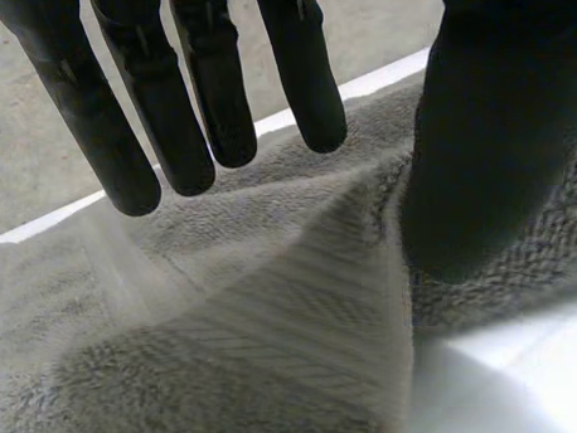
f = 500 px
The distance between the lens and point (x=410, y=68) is 70.7 centimetres.
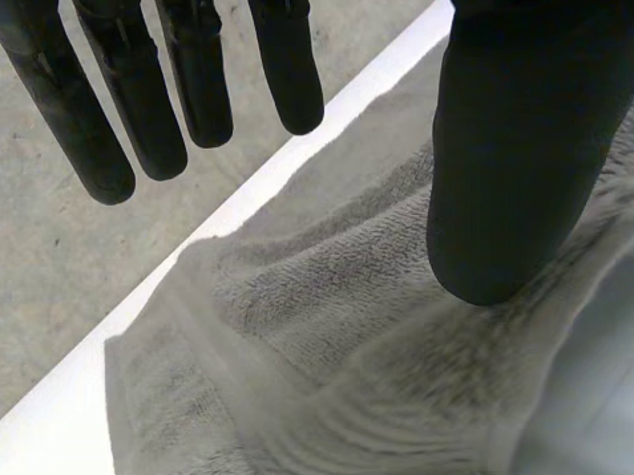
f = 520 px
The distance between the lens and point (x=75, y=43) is 55.5 centimetres.
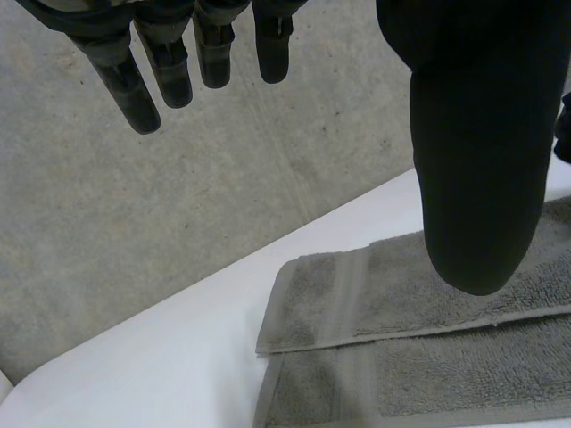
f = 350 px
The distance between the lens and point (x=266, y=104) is 62.5 centimetres.
